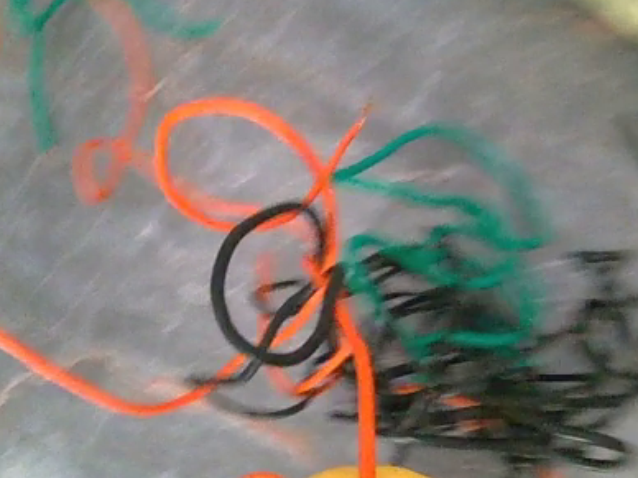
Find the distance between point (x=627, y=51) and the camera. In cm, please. about 20.6 cm
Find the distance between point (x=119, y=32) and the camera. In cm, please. about 24.3 cm
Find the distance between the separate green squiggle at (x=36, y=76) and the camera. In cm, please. about 24.3 cm
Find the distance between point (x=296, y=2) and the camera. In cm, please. about 23.4 cm
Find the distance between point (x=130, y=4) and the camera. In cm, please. about 24.7 cm
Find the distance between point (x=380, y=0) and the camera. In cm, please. about 22.8 cm
